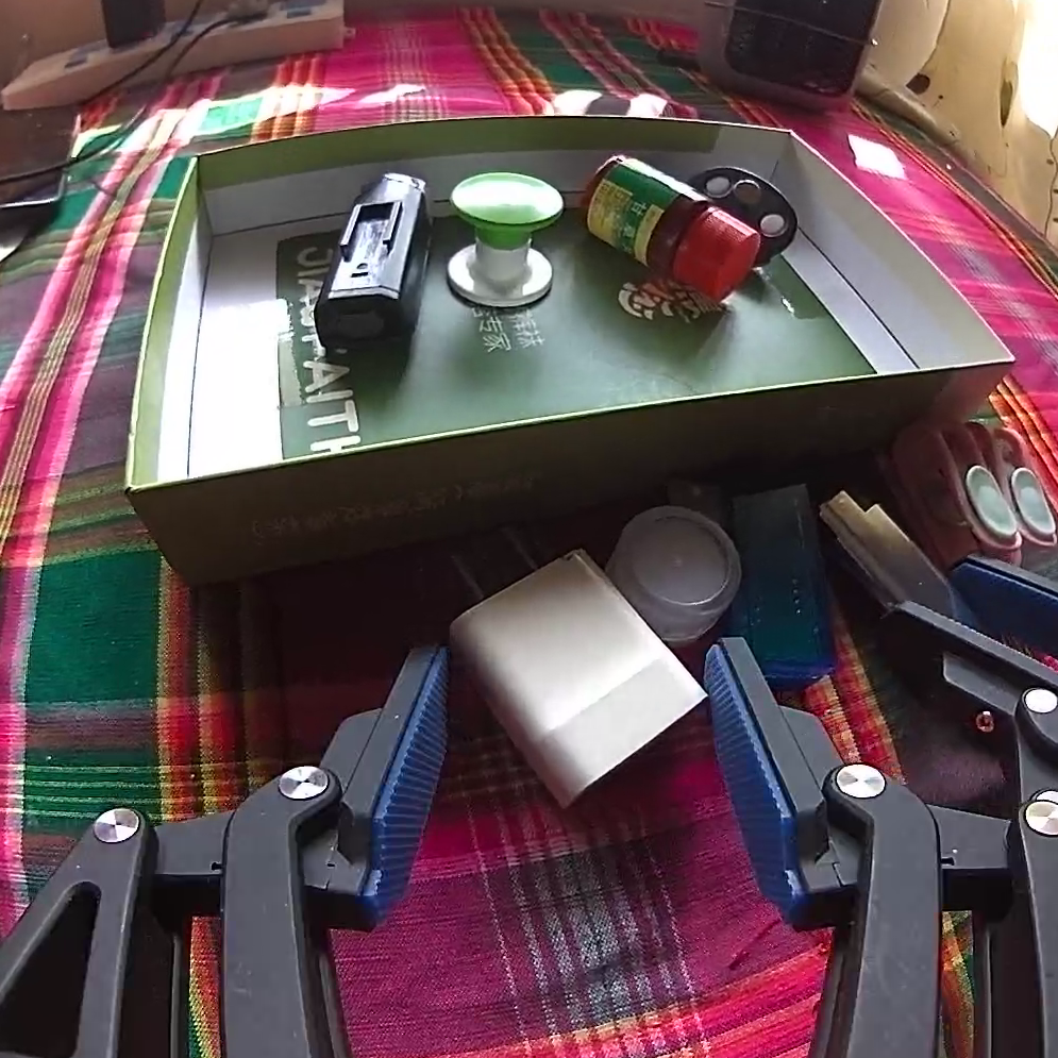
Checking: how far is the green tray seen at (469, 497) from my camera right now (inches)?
5.3 in
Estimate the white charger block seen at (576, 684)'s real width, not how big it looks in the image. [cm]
3.3 cm
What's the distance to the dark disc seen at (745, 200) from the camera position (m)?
0.219 m
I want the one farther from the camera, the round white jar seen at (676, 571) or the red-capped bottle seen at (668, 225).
The red-capped bottle
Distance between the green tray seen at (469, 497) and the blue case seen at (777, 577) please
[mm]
70 mm
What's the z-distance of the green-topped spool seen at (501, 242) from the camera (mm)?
185 mm
